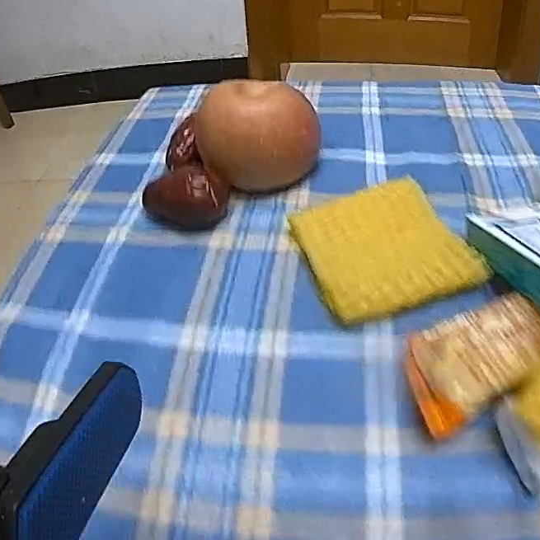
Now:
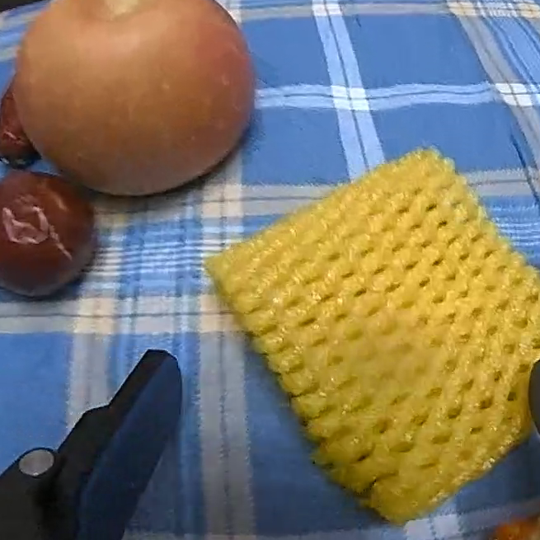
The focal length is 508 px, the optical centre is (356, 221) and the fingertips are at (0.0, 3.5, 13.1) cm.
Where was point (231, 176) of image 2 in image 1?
[303, 187]
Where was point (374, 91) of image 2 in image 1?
[389, 154]
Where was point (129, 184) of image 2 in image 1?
[251, 182]
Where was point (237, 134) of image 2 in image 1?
[310, 166]
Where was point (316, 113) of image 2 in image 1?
[354, 163]
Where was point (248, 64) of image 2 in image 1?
[319, 134]
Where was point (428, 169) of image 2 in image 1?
[408, 188]
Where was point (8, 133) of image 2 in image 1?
[178, 150]
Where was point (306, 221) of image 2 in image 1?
[340, 205]
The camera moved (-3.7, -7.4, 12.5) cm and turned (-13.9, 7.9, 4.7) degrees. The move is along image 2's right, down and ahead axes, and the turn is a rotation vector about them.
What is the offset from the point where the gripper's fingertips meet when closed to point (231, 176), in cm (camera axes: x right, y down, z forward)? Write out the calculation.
Match in image 1: (303, 187)
Lens distortion: small
With the camera's turn undone = (303, 187) rotated by (13.9, -7.9, -4.7) degrees = (218, 64)
Disparity in y = 64 - 176 = -112 px
Pixels from centre = 64 - 221 = -157 px
Depth = (focal length * move down - pixels from centre * move ahead) / disparity = (508 * (-7.4) - (-157) * 12.5) / (-112) = (-3759.2 - (-1962.5)) / (-112) = -1796.7 / (-112) = 16.0 cm
Right of the camera ≈ -4.1 cm
Down from the camera ≈ -1.5 cm
Offset = (right, down, depth) - fingertips = (-4.1, -1.5, 16.0) - (0.0, 3.5, 13.1) = (-4.1, -5.0, 2.9) cm
Is that point where the fingertips would close? no
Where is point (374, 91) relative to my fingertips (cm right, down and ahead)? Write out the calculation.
Match in image 1: (389, 154)
Lens distortion: small
With the camera's turn undone = (389, 154) rotated by (13.9, -7.9, -4.7) degrees = (307, 22)
Disparity in y = 22 - 91 = -69 px
Pixels from centre = 22 - 221 = -199 px
Depth = (focal length * move down - pixels from centre * move ahead) / disparity = (508 * (-7.4) - (-199) * 12.5) / (-69) = (-3759.2 - (-2487.5)) / (-69) = -1271.7 / (-69) = 18.4 cm
Right of the camera = (x - centre x) * depth / focal length = (374 - 356) * 18.4 / 508 = 0.7 cm
Down from the camera = (y - centre y) * depth / focal length = (91 - 221) * 18.4 / 508 = -4.7 cm
Offset = (right, down, depth) - fingertips = (0.7, -4.7, 18.4) - (0.0, 3.5, 13.1) = (0.7, -8.2, 5.3) cm
Is that point where the fingertips would close? no
